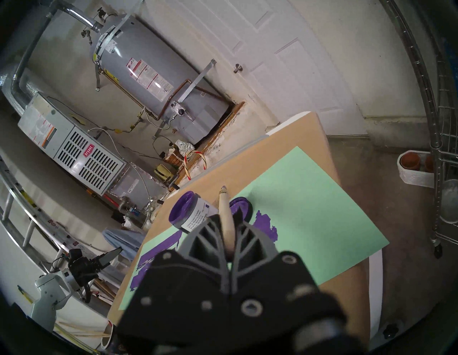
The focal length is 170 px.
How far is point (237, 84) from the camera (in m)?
1.544
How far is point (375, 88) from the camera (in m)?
0.708
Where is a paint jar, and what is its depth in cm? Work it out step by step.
Pixel: (191, 210)
Endpoints: (181, 230), (203, 199)
Size in pixels = sqrt((203 - 181)^2 + (230 - 199)^2) = 38 px
Real size ≈ 6.6 cm
Depth = focal length * real size / size in pixels = 170 * 6.6 / 38 = 29.5 cm
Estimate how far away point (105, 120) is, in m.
1.863
